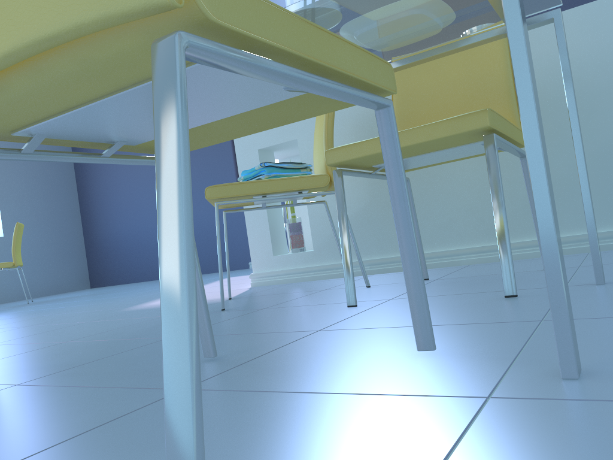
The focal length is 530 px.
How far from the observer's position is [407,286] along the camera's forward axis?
0.68 metres

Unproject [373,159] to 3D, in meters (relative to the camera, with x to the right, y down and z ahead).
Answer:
(0.16, -0.17, 1.25)

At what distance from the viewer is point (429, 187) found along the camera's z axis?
202 cm

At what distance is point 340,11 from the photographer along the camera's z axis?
0.98 metres

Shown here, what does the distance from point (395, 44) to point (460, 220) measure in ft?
3.08

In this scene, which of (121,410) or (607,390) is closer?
(607,390)

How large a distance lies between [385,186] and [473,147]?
34.4 inches

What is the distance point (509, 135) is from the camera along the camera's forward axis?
1195 millimetres

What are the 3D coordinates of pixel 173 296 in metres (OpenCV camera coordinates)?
(-0.08, 0.04, 0.31)

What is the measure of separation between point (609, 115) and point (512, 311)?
1136mm

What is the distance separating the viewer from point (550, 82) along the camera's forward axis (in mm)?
1784

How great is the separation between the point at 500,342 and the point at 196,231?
5111 millimetres

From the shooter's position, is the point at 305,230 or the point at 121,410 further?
the point at 305,230

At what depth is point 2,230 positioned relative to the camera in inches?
226

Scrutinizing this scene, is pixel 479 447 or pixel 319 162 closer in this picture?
pixel 479 447

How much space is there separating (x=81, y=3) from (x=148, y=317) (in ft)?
4.93

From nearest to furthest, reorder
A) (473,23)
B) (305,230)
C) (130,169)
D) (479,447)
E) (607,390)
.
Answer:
1. (479,447)
2. (607,390)
3. (473,23)
4. (305,230)
5. (130,169)

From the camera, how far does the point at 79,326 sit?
70.6 inches

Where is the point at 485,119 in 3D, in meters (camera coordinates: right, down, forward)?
(0.35, -0.22, 1.05)

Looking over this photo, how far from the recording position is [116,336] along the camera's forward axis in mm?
1361

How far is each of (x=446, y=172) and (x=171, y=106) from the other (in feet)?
5.78

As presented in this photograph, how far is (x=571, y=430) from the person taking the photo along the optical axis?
392 mm

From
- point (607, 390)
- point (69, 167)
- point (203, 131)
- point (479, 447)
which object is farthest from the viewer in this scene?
point (69, 167)
